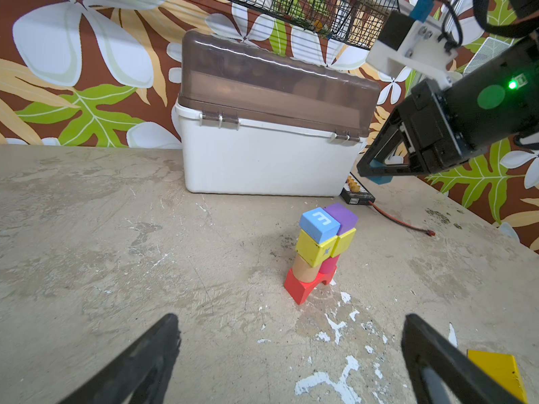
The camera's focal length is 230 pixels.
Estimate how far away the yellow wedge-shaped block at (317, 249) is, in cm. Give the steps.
Real size ≈ 3.7 cm
Opposite edges: (296, 246), (330, 252)
Apparent size = sqrt((330 - 296)^2 + (252 - 246)^2) = 35 px
Depth = focal length * real size / apparent size = 230 * 3.7 / 35 = 24.3 cm
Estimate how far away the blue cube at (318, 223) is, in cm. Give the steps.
Real size ≈ 3.5 cm
Opposite edges: (306, 212), (332, 237)
Apparent size = sqrt((332 - 306)^2 + (237 - 212)^2) = 36 px
Depth = focal length * real size / apparent size = 230 * 3.5 / 36 = 22.4 cm
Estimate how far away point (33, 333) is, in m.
0.19
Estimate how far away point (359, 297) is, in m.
0.30
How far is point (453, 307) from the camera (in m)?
0.32
